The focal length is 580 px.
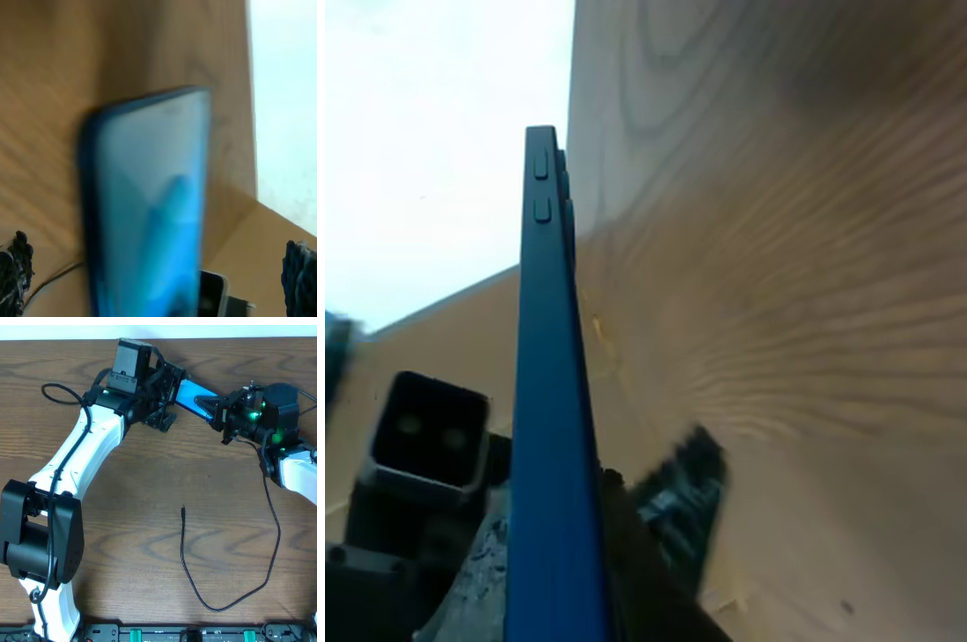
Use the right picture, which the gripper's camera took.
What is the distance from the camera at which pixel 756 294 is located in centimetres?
37.8

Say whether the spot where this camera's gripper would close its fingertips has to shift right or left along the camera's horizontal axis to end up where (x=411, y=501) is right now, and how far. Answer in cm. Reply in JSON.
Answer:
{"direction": "left", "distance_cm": 6.7}

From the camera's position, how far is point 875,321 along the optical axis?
28.3cm

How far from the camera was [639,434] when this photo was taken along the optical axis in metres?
0.911

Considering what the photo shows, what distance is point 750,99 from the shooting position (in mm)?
286

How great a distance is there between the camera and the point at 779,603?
2.265 ft

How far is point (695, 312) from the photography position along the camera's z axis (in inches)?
19.65

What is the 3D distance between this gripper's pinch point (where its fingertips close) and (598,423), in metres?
0.826

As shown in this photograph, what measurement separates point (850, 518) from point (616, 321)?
17.91 inches

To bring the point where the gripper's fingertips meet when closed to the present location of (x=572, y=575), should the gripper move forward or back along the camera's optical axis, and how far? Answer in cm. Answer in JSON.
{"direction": "back", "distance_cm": 3.2}

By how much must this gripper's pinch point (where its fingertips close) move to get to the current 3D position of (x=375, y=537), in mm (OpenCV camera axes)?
(-77, 42, 96)

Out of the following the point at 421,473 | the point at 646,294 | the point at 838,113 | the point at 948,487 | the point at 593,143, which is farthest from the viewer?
the point at 646,294

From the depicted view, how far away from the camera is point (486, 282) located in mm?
925

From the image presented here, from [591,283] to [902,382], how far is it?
1.978 ft

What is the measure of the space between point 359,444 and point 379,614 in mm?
801

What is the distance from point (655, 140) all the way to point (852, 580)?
352 mm

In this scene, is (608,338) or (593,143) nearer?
(593,143)

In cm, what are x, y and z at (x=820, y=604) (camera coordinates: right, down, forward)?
(15.3, 25.7, 55.5)

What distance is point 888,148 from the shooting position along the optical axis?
22.6cm

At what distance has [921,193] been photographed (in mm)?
223

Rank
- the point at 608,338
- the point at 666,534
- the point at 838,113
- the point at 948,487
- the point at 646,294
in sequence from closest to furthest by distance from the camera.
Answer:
1. the point at 666,534
2. the point at 838,113
3. the point at 948,487
4. the point at 646,294
5. the point at 608,338

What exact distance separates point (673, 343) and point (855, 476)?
10.06 inches

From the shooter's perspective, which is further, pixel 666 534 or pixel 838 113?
pixel 838 113

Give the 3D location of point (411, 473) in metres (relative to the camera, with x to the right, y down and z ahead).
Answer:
(-0.082, 0.054, 0.192)

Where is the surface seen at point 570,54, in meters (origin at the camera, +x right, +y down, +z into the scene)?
(-0.064, -0.223, 0.479)

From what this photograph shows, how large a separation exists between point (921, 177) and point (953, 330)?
6.2 cm

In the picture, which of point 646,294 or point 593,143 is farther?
point 646,294
